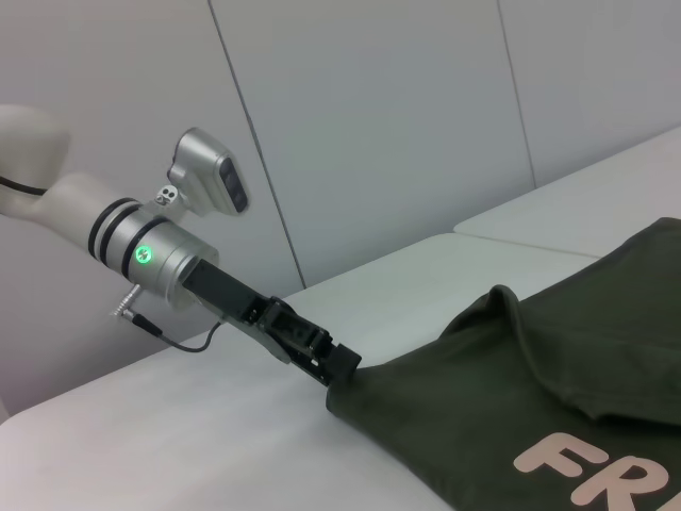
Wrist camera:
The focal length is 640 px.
Tell me the distance between the camera and the point at 595,185.
Answer:
907 mm
The point at 382,378 is how far from the camera?
Answer:
501 mm
distance from the point at 181,296 to the point at 25,398?
Answer:
428 mm
